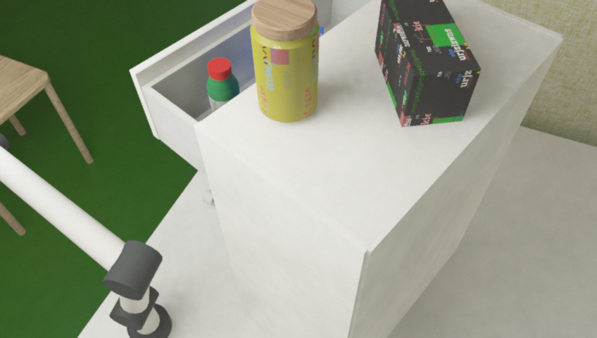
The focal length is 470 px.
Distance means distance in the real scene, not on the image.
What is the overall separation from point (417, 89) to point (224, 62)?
0.876ft

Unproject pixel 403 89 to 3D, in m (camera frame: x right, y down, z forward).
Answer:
(0.108, -0.082, 0.487)

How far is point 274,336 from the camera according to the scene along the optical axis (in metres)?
0.873

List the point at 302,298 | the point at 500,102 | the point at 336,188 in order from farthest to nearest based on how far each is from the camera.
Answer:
the point at 302,298, the point at 500,102, the point at 336,188

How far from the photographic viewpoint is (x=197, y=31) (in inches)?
25.19

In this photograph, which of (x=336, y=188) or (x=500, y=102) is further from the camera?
(x=500, y=102)

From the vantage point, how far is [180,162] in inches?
77.92

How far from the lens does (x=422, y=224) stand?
0.538 meters

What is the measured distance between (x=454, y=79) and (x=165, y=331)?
71.8 cm

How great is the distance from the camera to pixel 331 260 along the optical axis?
1.562 feet

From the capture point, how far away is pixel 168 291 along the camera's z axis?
98.3 centimetres

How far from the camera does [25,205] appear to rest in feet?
6.083

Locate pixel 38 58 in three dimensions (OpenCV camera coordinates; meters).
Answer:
(-1.329, -0.567, 2.418)

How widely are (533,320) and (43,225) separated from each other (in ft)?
5.488

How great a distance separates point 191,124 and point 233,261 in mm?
274

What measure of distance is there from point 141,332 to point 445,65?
73.4 centimetres

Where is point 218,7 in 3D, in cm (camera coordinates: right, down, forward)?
(-45.2, -91.4, 267.8)

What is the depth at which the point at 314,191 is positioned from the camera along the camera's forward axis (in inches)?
18.06

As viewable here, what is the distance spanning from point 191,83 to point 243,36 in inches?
4.10

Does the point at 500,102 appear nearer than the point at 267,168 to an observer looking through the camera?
No

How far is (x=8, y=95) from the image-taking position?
5.156 feet

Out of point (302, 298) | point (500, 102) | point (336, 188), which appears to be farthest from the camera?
point (302, 298)

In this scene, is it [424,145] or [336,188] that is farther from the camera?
[424,145]
